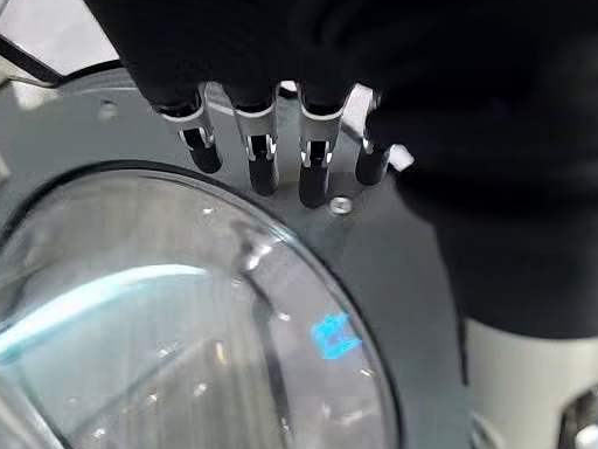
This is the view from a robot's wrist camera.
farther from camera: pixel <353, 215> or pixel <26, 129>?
Pixel <26, 129>.
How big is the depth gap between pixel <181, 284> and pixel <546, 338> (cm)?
Around 15.7 centimetres.
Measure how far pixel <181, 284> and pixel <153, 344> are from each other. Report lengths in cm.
Around 4.4 centimetres.
